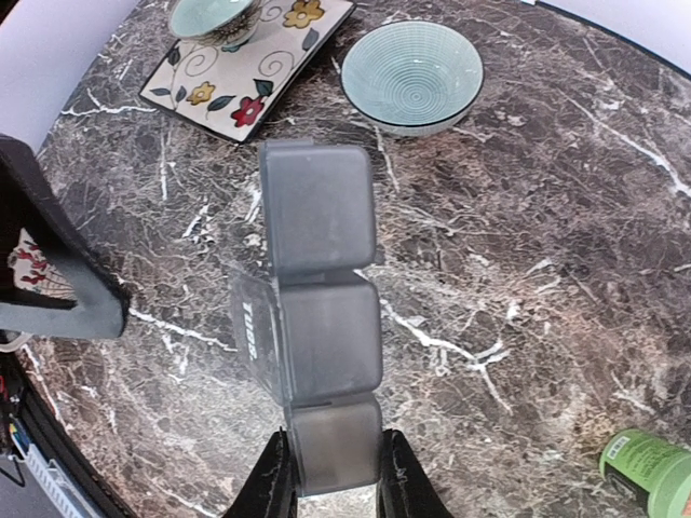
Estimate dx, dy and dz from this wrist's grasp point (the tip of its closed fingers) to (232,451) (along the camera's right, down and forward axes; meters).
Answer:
(-0.090, 0.117, 0.193)

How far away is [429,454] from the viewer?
0.248m

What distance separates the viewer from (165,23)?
0.447 meters

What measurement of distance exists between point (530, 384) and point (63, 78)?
0.775 metres

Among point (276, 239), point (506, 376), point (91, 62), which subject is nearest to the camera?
point (276, 239)

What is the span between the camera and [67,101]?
0.481 metres

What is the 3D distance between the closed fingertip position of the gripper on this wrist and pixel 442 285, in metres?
0.200

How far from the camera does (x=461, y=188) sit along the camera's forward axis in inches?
11.20

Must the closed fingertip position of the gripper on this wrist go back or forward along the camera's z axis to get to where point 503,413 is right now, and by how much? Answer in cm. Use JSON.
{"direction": "forward", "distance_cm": 14.7}

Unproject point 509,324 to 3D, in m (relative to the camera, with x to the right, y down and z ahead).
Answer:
(0.131, 0.049, 0.254)

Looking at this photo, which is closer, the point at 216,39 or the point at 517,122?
the point at 517,122

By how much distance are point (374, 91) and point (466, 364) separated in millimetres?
228

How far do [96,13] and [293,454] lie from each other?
737 millimetres

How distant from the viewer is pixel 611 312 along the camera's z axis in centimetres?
23.2

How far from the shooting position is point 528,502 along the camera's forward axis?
218 mm

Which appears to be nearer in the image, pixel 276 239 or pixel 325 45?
pixel 276 239

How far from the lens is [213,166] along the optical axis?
35.3 cm

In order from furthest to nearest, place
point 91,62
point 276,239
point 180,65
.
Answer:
point 91,62 > point 180,65 > point 276,239

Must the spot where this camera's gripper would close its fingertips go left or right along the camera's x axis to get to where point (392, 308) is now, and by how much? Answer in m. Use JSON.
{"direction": "right", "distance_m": 0.044}

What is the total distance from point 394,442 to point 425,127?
0.217 m

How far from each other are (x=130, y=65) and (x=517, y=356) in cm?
60.7

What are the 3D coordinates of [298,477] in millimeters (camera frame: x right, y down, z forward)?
(-9, 51, 77)

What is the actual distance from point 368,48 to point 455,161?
0.120m

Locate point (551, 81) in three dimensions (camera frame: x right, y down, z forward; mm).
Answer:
(204, -168, 281)

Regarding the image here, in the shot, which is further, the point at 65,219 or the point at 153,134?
the point at 153,134

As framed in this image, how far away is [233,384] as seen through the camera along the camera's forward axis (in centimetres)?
30.0

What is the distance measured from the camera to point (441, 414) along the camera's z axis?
253 mm
